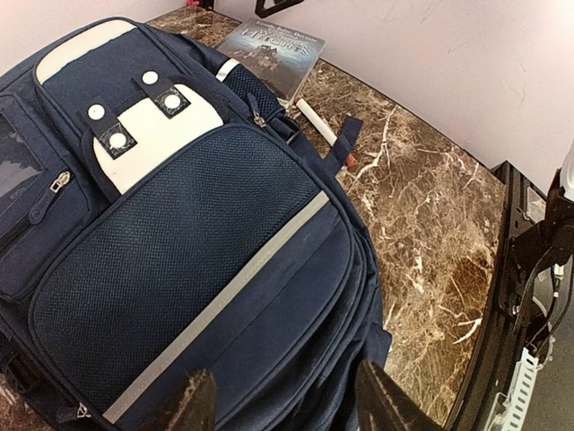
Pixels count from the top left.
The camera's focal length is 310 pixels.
<question>The large navy-blue fabric backpack @ (206,233) is less than 30 cm from camera, true? Answer yes or no.</question>
<answer>yes</answer>
<question>Which is farther out, pixel (137,12) or pixel (51,256)?</question>
<answer>pixel (137,12)</answer>
<question>How far is the flat grey-blue book @ (273,45) from where the picture was taken, in centimeters?</question>
<answer>44.1</answer>
<question>depth from camera for pixel (44,369)
Give it in centimeters.</question>
<answer>15.5</answer>
<question>What's the spatial distance between the flat grey-blue book @ (273,45) and the large navy-blue fabric backpack @ (206,233), in centimeters?</question>
<answer>36.9</answer>
<question>Pixel (51,256) to pixel (137,12), how far, in centimeters?</question>
<answer>53.1</answer>
<question>Is it the case that pixel (511,17) lies farther from the camera than pixel (291,372)? Answer yes or no.</question>
<answer>yes</answer>
